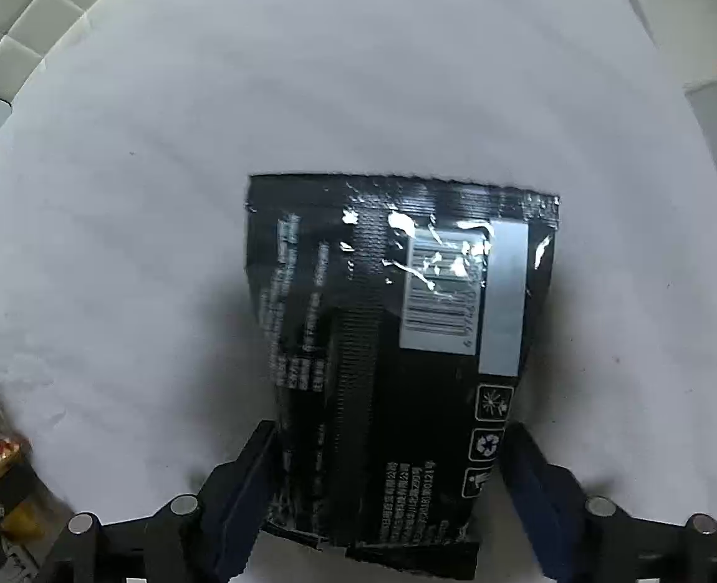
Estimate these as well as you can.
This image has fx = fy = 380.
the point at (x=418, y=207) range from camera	8.1 centimetres
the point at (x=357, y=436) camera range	8.7 centimetres
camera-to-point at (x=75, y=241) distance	11.7 centimetres
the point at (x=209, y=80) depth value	10.5 centimetres
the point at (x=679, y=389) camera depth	9.3 centimetres
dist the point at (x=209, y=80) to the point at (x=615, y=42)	13.4 centimetres
